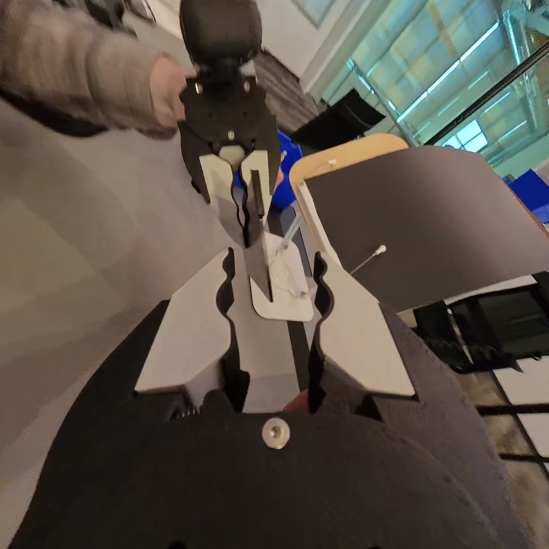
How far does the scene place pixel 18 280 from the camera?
0.27 metres

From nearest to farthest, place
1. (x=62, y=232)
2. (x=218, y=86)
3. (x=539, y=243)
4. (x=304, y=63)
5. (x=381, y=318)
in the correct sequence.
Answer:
(x=381, y=318), (x=218, y=86), (x=62, y=232), (x=539, y=243), (x=304, y=63)

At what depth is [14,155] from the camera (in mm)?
326

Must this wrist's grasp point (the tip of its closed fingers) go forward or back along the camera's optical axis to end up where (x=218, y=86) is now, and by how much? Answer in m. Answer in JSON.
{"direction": "forward", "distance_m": 0.044}

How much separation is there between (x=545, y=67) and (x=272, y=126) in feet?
19.23

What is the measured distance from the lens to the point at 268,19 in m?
3.67

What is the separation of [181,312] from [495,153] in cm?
664.3

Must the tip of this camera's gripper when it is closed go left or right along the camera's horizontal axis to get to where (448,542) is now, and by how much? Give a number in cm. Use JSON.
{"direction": "right", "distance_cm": 2.7}

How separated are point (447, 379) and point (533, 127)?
21.755 ft

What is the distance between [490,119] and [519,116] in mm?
411

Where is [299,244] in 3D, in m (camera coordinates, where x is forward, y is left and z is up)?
(0.650, -0.070, 0.085)

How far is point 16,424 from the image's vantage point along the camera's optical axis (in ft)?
0.72

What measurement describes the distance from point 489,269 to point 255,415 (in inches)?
17.70

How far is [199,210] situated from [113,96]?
239mm

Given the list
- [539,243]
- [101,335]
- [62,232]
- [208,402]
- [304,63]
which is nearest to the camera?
[208,402]

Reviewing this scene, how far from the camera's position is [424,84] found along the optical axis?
190.76 inches

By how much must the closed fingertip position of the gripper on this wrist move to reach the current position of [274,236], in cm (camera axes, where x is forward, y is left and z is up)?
(43.9, 0.0, 8.3)

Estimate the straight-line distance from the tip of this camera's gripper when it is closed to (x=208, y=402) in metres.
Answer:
0.11

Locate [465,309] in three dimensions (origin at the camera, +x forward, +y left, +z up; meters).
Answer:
(1.701, -1.409, -0.259)

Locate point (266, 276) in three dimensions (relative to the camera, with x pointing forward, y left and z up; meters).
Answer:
(0.190, 0.006, -0.002)

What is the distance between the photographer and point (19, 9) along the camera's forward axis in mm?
224

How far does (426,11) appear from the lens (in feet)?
12.77

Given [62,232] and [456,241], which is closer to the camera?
[62,232]

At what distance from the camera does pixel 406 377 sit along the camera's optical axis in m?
0.07

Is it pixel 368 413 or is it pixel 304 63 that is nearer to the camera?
pixel 368 413

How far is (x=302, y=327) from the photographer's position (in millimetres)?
506
